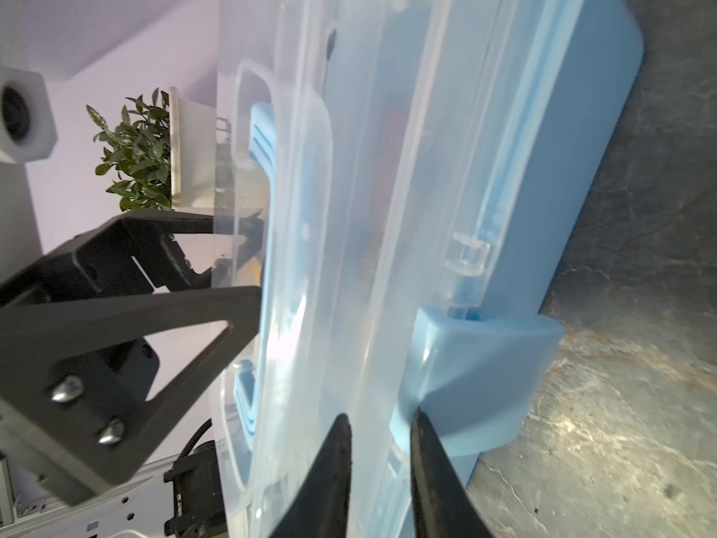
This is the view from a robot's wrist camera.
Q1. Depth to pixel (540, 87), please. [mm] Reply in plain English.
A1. From the lens, pixel (540, 87) is about 72 millimetres away.

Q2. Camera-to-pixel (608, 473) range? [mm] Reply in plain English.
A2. Along the camera's viewing axis, pixel (608, 473) is 122 millimetres out.

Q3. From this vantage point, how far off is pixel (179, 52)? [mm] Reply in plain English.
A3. The distance between the lens and pixel (179, 52) is 496 millimetres.

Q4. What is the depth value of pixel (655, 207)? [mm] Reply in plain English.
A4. From where the picture was taken, pixel (655, 207) is about 105 millimetres away.

